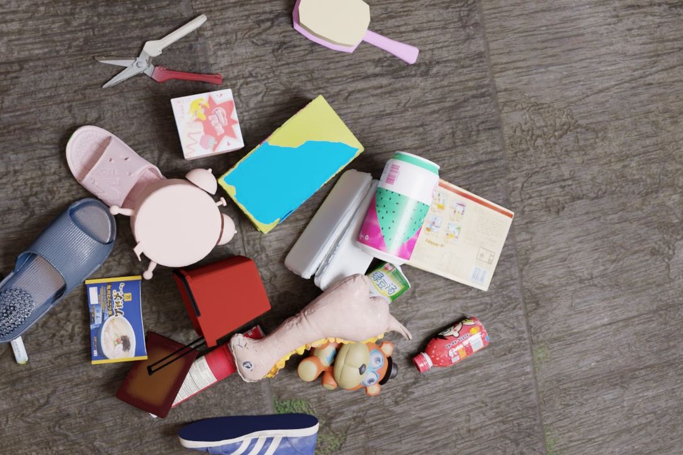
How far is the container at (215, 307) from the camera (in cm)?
90.3
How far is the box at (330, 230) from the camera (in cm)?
97.8
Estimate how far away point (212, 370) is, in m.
0.935
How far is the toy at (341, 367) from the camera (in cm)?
100.1
